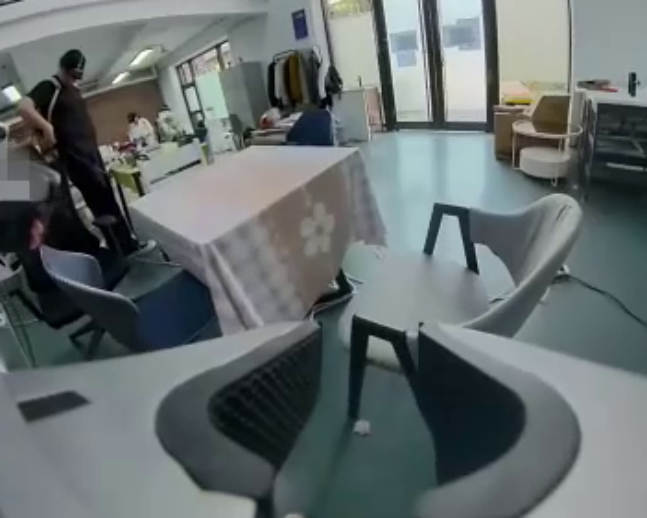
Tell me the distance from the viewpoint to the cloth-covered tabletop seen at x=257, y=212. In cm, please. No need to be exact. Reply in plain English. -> In this image, the depth of the cloth-covered tabletop seen at x=257, y=212 is roughly 74 cm.
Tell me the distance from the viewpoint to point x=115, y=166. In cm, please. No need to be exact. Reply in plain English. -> In this image, the depth of point x=115, y=166 is roughly 203 cm.
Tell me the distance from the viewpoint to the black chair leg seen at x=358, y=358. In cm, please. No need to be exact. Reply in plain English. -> In this image, the depth of the black chair leg seen at x=358, y=358 is roughly 61 cm.
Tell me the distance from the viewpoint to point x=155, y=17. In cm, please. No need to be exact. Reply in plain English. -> In this image, the depth of point x=155, y=17 is roughly 254 cm.
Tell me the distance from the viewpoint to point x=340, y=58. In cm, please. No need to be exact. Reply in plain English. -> In this image, the depth of point x=340, y=58 is roughly 375 cm.
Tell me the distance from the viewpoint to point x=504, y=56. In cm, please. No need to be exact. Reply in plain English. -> In this image, the depth of point x=504, y=56 is roughly 232 cm.
